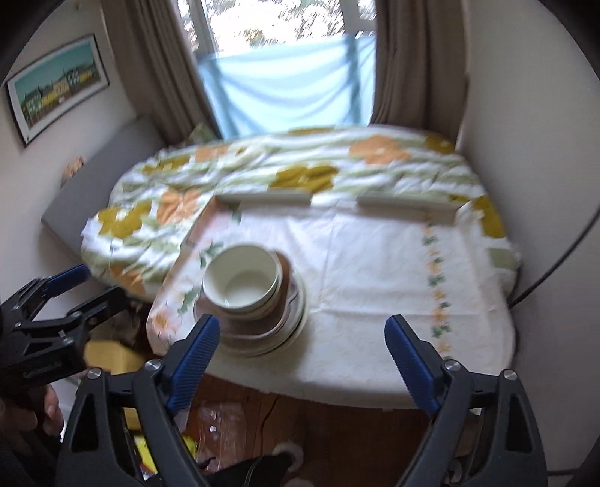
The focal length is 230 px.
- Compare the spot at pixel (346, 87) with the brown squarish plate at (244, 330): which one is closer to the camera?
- the brown squarish plate at (244, 330)
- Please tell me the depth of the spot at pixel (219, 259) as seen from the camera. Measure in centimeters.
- 33.5 centimeters
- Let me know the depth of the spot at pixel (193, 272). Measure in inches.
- 18.2 inches
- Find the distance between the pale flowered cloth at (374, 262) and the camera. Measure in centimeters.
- 41.4 centimeters
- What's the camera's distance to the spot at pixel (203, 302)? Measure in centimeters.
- 31.3 centimeters
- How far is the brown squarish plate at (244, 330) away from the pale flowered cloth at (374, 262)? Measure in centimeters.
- 26.0 centimeters
